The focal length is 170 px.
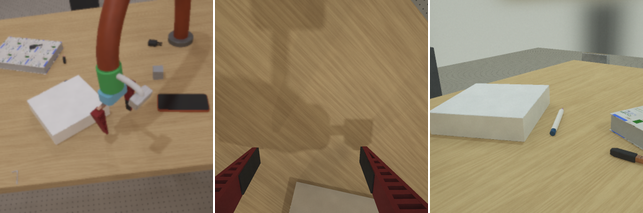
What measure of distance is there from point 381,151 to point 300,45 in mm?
133

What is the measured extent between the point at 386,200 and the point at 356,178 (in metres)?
0.091

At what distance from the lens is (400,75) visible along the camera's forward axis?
155 millimetres

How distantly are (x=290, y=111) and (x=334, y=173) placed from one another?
84mm

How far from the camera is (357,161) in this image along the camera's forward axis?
7.10 inches

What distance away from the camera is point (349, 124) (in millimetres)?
169

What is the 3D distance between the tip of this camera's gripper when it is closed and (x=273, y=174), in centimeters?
6.0

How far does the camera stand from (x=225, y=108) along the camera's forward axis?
0.549 feet

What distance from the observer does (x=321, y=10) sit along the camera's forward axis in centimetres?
14.1

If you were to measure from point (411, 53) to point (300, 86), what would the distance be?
0.104m

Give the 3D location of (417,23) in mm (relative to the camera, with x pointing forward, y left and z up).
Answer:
(142, -81, 70)

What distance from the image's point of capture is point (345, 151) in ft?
0.583

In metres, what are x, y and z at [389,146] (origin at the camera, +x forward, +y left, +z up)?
(0.175, -0.070, -0.042)

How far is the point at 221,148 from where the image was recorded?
180mm

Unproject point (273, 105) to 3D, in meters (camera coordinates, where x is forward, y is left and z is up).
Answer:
(0.165, 0.048, 0.001)

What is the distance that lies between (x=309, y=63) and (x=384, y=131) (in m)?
0.101

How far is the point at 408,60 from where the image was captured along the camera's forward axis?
5.94 inches

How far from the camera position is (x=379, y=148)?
175 mm

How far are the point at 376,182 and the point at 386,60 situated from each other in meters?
0.102
